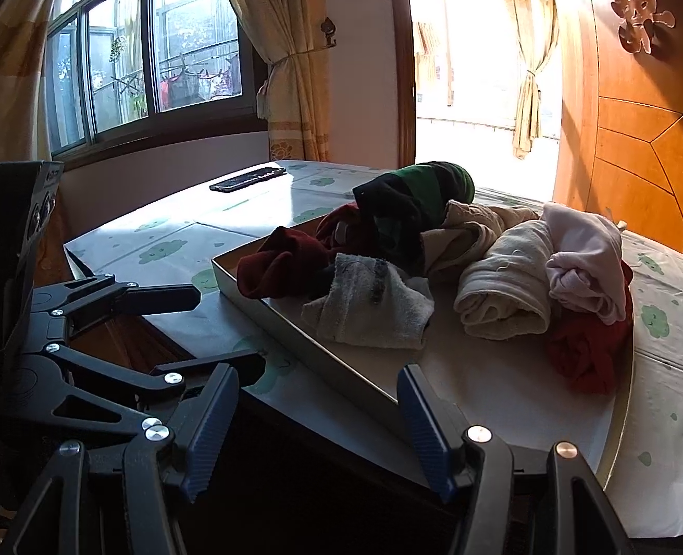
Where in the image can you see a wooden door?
(651,136)

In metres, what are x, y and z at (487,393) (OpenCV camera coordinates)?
(0.086, 0.066, 0.164)

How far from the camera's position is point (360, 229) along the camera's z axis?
26.6cm

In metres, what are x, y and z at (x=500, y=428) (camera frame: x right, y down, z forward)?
(0.087, 0.079, 0.142)

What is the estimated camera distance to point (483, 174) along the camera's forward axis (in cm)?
252.3

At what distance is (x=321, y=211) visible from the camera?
1.401 ft

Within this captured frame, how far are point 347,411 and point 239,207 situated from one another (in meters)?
0.377

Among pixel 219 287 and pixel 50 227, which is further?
pixel 50 227

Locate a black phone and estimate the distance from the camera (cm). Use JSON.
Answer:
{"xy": [247, 179], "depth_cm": 59.3}

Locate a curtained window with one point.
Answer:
[146,58]

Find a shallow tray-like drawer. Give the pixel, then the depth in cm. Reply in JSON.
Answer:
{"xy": [312, 345], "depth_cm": 16.8}

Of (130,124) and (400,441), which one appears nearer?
(400,441)

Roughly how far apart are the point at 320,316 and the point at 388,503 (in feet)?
0.376

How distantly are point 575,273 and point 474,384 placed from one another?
0.089m

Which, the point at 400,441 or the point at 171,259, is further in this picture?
the point at 171,259

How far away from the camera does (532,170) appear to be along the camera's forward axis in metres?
2.404

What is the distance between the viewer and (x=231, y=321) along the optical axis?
0.737 feet

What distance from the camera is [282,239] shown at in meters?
0.215

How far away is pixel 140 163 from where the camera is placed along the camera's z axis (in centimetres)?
122.2

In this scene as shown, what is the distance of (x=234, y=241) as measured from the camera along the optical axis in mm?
350

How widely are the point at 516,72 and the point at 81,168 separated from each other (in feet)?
10.764

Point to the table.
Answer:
[677, 397]
